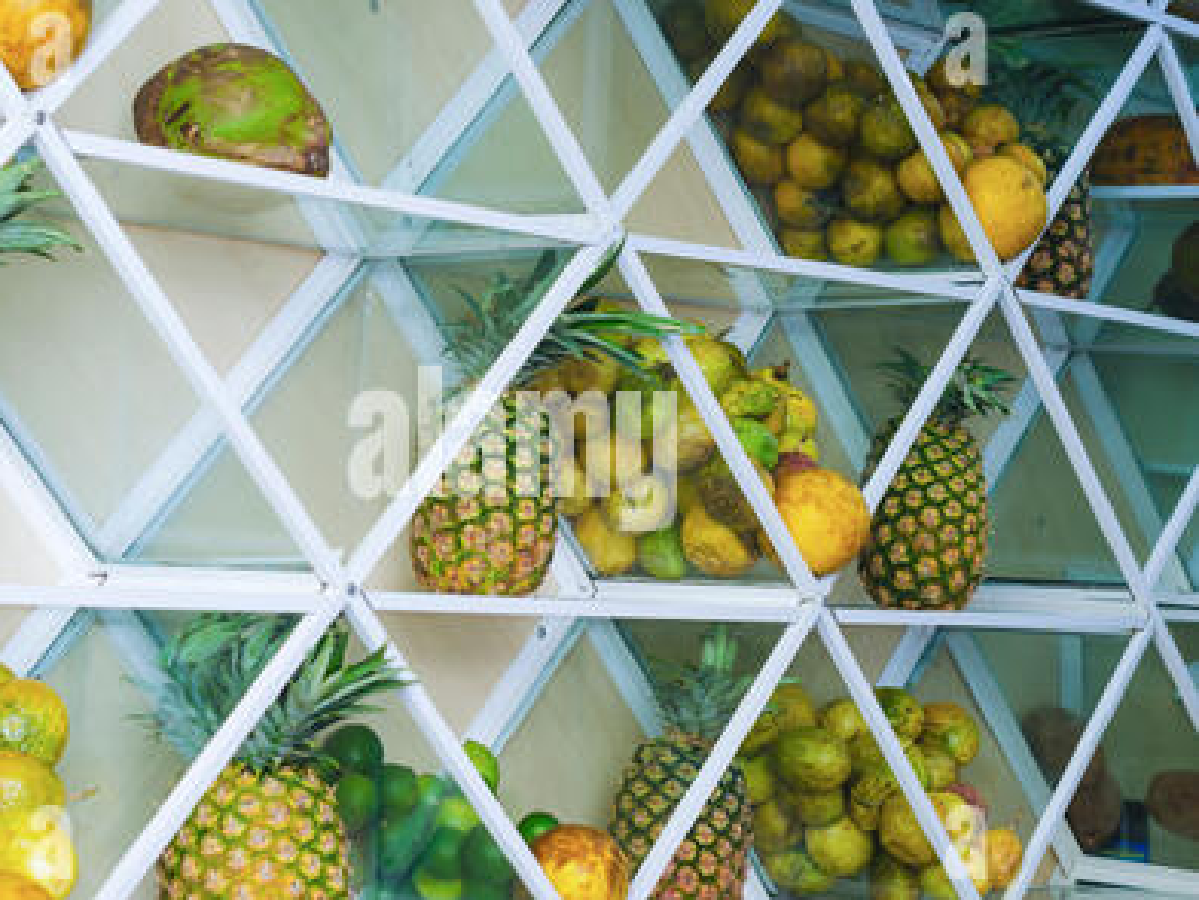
**Am I right that the pineapple near (517,437) is wider than 0.23 metres? Return a boolean.**
False

**What size is the pineapple near (517,437) along its longest edge? Round it.**
Roughly 0.3 metres

**Give an estimate of the distance between the pineapple near (517,437) and the orange near (22,721). Round it.**
Roughly 0.5 metres

**I want to know how far the orange near (22,721) is from the camera. Round it.**
Roughly 1.7 metres

**Work out whether the yellow lemon near (32,849) or the pineapple near (517,437) is the more distant one.**
The pineapple

